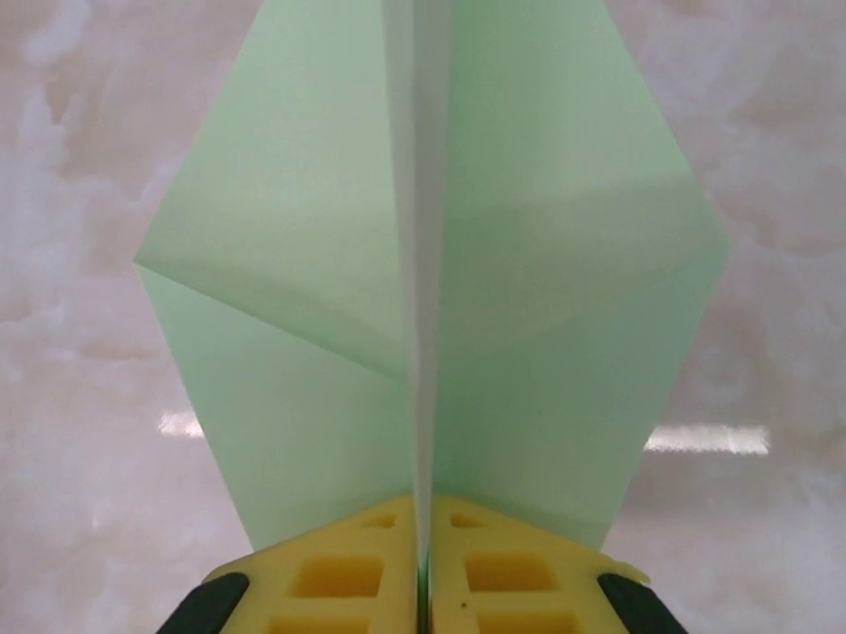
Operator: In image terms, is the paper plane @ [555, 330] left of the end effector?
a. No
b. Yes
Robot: a
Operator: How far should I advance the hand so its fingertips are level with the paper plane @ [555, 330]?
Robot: 0.018 m
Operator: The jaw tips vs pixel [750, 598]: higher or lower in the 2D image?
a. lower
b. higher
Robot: b
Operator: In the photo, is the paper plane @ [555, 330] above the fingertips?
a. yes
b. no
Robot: a
